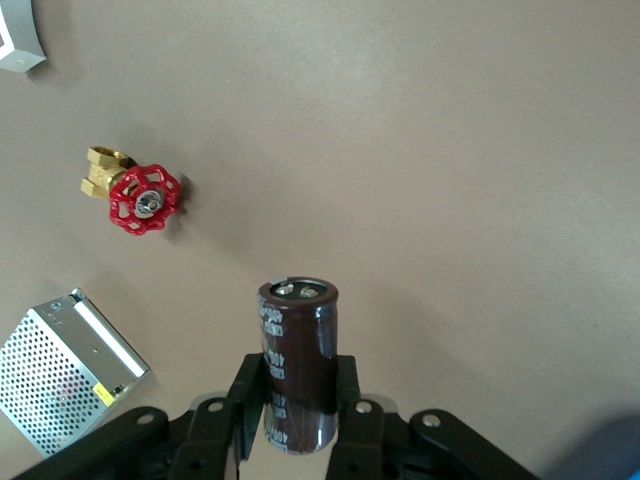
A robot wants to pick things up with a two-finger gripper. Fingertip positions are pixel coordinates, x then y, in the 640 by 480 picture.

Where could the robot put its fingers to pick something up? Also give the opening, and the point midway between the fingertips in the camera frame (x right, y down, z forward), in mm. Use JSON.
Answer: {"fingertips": [[132, 162], [175, 231]], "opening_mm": 58, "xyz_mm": [-120, -33, 274]}

